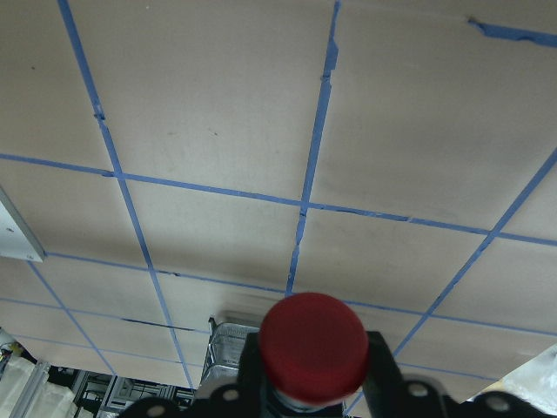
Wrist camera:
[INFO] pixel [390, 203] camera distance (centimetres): 48.6
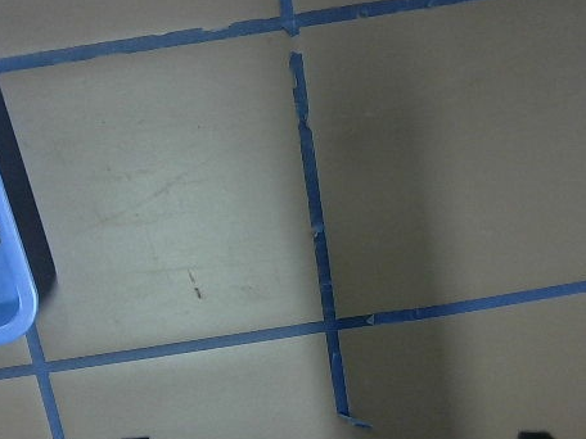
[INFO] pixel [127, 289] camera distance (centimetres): 47.2
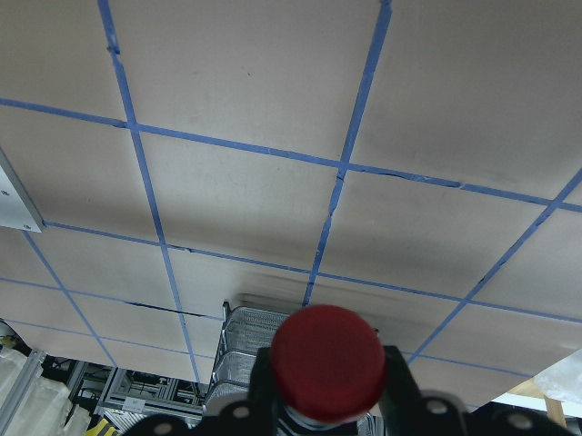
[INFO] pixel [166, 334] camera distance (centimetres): 95.7
